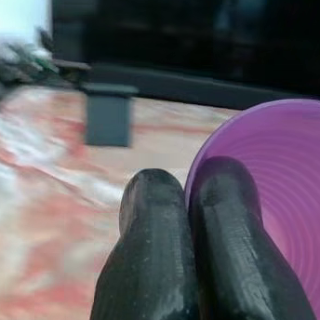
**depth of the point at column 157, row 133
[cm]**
58.9 centimetres

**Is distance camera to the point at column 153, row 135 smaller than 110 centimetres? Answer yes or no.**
Yes

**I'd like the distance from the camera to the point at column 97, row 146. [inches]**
20.2 inches

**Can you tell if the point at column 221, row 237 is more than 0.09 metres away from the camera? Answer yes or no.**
No

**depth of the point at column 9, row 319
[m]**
0.249 metres

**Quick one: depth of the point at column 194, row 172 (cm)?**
9.6 centimetres

